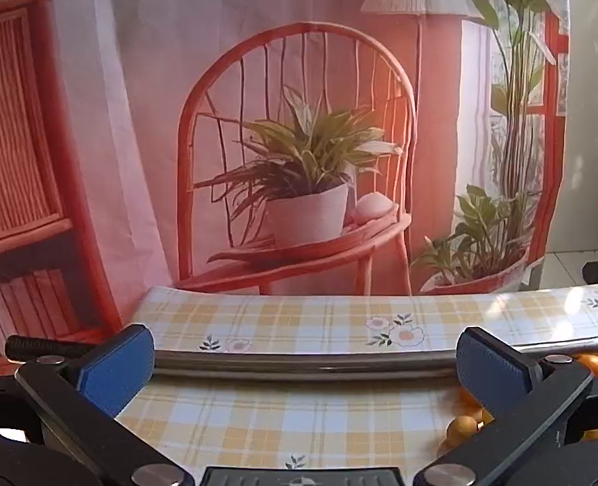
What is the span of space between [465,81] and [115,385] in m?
0.847

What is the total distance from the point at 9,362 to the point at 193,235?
320mm

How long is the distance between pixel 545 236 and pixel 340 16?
82.3 cm

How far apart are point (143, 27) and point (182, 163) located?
0.185 m

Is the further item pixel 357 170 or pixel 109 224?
pixel 357 170

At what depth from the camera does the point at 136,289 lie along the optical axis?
655mm

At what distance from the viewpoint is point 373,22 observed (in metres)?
0.676

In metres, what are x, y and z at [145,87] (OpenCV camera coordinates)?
(-0.188, -0.188, 0.564)

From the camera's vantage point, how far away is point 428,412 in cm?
41.9

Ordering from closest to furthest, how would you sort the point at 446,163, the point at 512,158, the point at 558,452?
the point at 558,452, the point at 446,163, the point at 512,158

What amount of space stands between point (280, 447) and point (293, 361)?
3.53 inches

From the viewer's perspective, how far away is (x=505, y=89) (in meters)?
0.877

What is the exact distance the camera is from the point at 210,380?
0.476m

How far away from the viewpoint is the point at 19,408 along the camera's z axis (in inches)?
3.38

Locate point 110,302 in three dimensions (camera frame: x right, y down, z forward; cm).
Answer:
(-25.6, 8.4, 64.1)

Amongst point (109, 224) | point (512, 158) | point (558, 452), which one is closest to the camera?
point (558, 452)

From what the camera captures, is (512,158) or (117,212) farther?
(512,158)

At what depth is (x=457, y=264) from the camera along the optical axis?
1000 millimetres

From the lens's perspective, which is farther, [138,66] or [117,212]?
[117,212]

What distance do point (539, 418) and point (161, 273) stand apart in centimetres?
64.7

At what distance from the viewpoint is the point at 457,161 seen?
0.889 meters

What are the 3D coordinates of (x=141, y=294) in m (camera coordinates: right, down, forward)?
(-0.218, 0.073, 0.662)

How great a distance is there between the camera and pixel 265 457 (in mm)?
388
